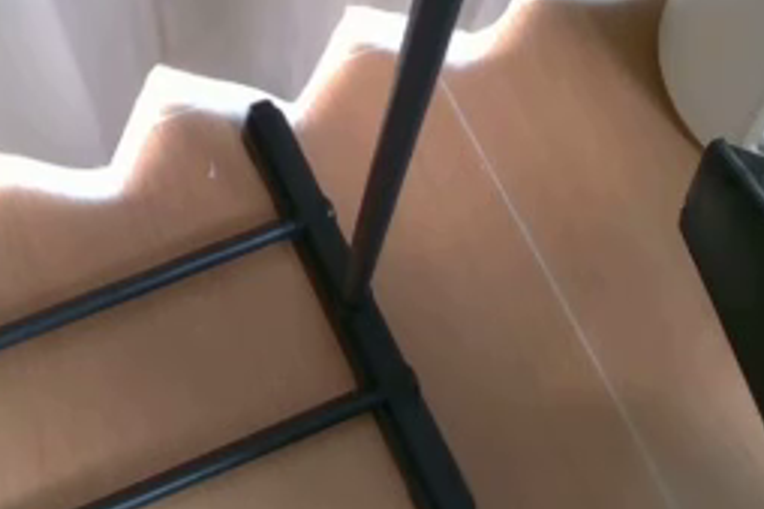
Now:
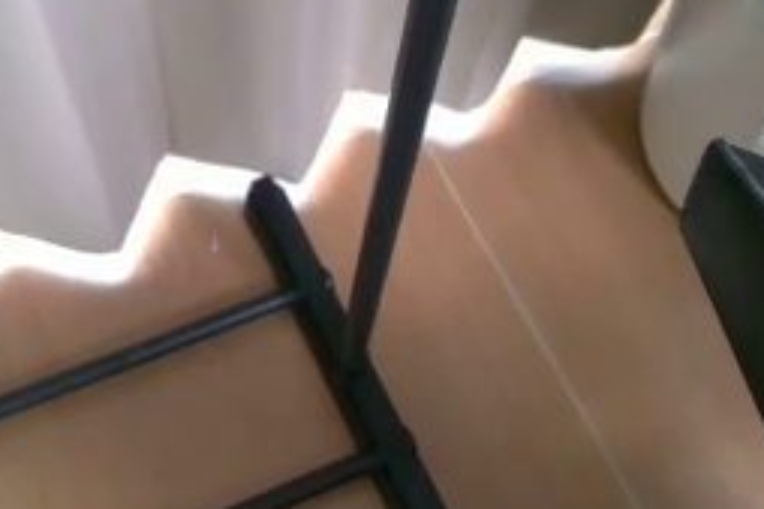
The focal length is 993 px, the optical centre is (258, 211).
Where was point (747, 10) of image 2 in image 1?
out of view
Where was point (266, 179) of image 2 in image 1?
[264, 101]
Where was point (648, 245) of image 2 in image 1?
[662, 176]
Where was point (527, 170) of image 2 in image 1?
[539, 95]
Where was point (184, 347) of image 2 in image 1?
[181, 280]
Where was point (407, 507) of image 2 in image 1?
[409, 446]
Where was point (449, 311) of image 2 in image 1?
[455, 244]
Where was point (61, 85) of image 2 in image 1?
[49, 9]
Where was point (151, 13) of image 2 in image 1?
out of view
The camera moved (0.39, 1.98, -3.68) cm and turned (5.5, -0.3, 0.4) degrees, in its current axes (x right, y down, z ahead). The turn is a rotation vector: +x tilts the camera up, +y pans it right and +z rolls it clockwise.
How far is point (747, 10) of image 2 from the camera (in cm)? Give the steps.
Same point in image 1: out of view, so can't triangulate
Depth by eye ≈ 74.6 cm
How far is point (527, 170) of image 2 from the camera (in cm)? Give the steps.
Same point in image 1: (539, 95)
Lens distortion: small
Corrected for the turn = (539, 95) rotated by (-5.5, 0.3, -0.4) degrees = (542, 189)
Disparity in y = 189 - 170 = 19 px
Pixels from centre = 189 - 211 = -22 px
Depth = (focal length · move down - pixels from centre · move ahead) / disparity = (993 · 1.98 - (-22) · (-3.68)) / 19 = (1966.14 - 80.96) / 19 = 1885.18 / 19 = 99.2 cm
